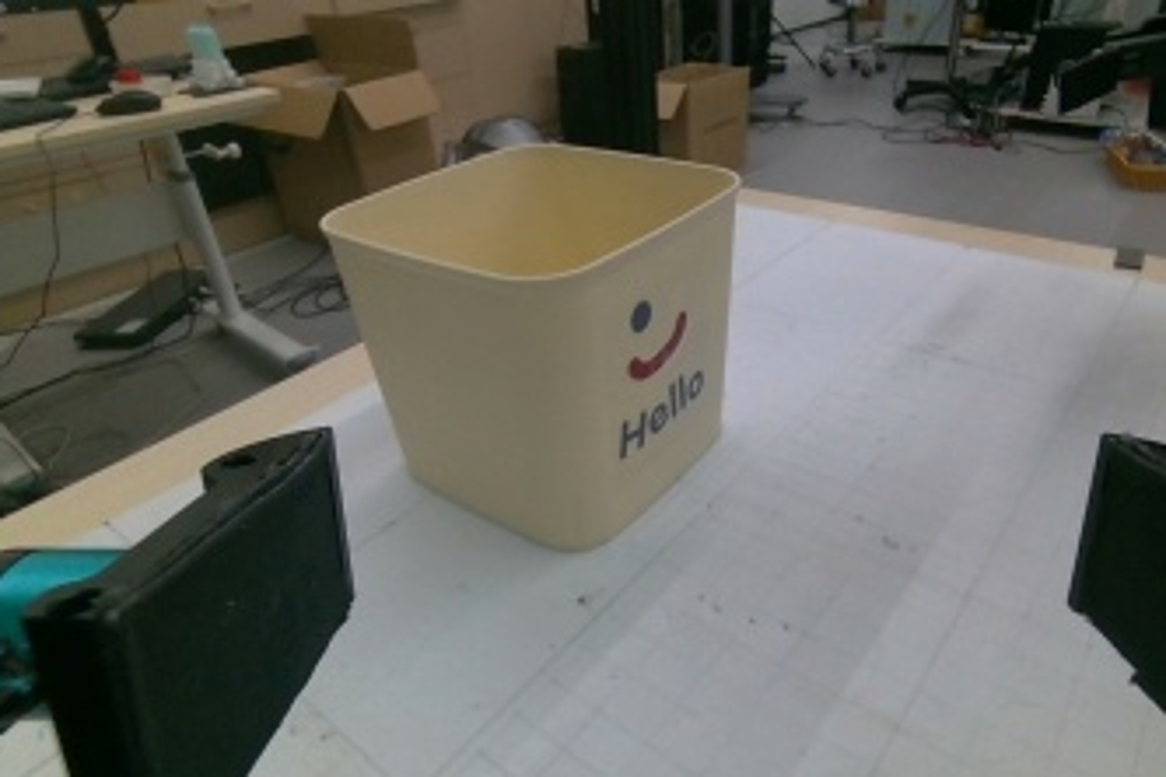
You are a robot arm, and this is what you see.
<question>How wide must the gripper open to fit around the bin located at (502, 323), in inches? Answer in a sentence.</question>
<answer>The span of the bin located at (502, 323) from edge to edge is 6.9 inches.</answer>
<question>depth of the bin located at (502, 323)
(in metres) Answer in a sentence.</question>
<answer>From the lens, the bin located at (502, 323) is about 0.293 metres away.</answer>
